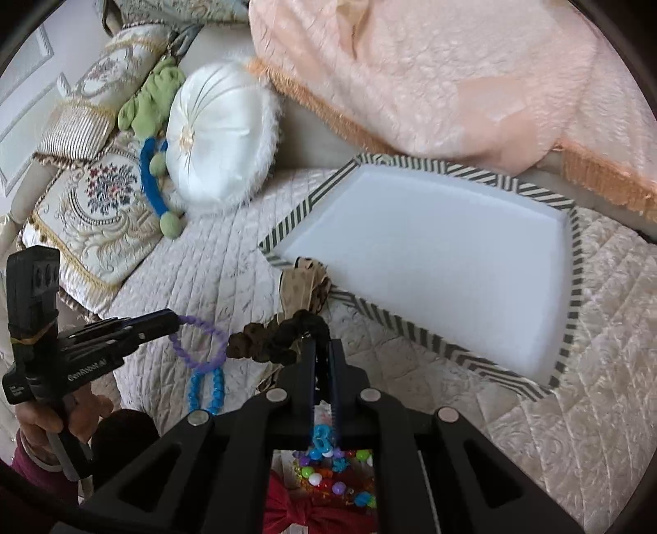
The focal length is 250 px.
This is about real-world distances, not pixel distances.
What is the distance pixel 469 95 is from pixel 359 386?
13.25 inches

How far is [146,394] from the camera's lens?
10.50 inches

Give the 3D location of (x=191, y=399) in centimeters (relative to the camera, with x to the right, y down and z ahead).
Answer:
(-13.5, 12.7, 22.5)

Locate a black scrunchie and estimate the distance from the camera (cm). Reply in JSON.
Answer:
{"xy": [298, 329], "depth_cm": 15.1}

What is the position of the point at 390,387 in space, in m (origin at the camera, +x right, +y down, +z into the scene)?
(0.058, 0.085, 0.182)

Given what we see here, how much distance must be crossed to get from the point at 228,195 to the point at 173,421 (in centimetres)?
40.1

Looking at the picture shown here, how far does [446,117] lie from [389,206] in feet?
0.49

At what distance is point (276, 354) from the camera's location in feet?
0.48

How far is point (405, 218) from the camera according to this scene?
286mm

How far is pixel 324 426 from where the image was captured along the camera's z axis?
0.16 meters

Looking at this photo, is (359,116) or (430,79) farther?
(359,116)

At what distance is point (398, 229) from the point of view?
0.918 feet

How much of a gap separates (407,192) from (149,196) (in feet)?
2.08

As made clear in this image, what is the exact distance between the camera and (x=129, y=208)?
1.712ft

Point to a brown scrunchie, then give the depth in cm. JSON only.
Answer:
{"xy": [244, 345], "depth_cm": 22.7}

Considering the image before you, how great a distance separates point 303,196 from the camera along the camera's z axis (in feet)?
1.40

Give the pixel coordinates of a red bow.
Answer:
[304, 514]

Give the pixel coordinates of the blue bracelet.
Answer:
(205, 390)

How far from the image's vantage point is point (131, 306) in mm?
443

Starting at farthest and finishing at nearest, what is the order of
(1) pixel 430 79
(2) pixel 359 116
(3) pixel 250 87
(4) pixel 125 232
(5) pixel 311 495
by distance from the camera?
(4) pixel 125 232 > (3) pixel 250 87 > (2) pixel 359 116 > (1) pixel 430 79 > (5) pixel 311 495

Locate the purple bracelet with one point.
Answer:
(205,341)
